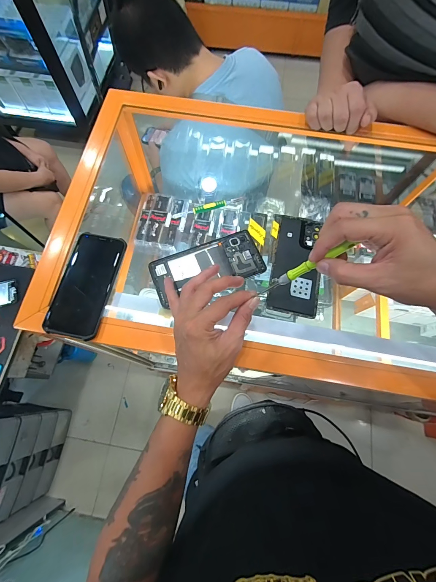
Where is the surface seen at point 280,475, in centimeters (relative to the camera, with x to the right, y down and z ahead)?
(8.2, 24.5, 38.1)

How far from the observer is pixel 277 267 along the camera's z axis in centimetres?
41.6

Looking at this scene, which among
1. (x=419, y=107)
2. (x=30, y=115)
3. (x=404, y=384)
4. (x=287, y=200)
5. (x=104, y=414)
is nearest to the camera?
(x=404, y=384)

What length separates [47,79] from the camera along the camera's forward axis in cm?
150.0

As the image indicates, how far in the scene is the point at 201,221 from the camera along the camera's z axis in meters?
0.72

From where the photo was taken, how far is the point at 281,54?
2062mm

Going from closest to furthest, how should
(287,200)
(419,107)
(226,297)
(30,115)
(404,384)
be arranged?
(226,297)
(404,384)
(419,107)
(287,200)
(30,115)

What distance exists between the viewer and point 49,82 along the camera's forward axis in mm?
1513

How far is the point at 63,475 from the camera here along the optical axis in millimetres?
1233

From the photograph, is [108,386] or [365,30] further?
[108,386]

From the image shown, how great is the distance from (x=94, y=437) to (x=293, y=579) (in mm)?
1317

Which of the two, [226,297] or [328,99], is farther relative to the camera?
[328,99]

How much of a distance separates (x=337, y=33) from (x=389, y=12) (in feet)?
0.38

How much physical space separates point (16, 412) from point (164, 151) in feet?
3.31

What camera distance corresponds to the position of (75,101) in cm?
152.0

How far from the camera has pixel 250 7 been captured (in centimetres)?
186.0

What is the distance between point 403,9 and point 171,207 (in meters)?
0.53

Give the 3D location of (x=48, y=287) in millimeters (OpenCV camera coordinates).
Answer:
(-237, -5, 389)

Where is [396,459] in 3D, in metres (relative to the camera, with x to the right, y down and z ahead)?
(0.794, 0.753, 1.290)

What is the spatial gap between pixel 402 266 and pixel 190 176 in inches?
24.89

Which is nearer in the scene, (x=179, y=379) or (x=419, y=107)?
(x=179, y=379)

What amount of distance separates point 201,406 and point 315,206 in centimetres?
84.8

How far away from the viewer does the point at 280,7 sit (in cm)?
182.3
